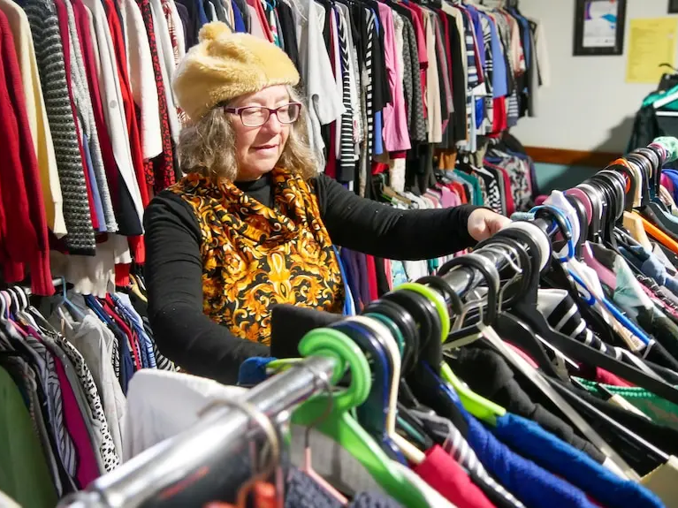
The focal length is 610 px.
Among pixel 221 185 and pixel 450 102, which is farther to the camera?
pixel 450 102

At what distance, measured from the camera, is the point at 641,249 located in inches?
39.3

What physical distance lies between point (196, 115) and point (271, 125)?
149mm

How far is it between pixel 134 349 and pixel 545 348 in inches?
44.6

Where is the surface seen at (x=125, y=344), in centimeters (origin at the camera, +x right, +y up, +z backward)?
(-53, -23, -153)

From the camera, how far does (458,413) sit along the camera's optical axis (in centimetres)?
54

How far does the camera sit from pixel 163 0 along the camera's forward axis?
5.51 ft

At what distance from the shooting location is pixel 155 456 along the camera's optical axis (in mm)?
359

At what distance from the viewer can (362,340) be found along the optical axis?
0.48 metres

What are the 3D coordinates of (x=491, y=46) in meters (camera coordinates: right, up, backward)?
(0.73, 1.00, -2.95)

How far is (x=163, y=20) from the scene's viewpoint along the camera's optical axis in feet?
5.35

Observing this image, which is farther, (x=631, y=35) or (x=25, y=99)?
(x=631, y=35)

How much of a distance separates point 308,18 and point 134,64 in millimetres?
686

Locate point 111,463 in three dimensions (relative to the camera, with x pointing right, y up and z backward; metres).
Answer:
(-0.53, -0.49, -1.43)

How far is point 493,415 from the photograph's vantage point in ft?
1.81

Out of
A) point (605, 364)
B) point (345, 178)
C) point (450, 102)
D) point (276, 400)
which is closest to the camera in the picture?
point (276, 400)

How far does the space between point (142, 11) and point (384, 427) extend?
145 centimetres

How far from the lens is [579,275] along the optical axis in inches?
34.3

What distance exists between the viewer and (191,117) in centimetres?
118

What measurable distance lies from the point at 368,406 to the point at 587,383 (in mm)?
304

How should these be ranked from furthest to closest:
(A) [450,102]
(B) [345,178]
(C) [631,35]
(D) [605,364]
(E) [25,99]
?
1. (C) [631,35]
2. (A) [450,102]
3. (B) [345,178]
4. (E) [25,99]
5. (D) [605,364]

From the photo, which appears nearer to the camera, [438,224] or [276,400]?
[276,400]

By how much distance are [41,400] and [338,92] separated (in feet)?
4.38
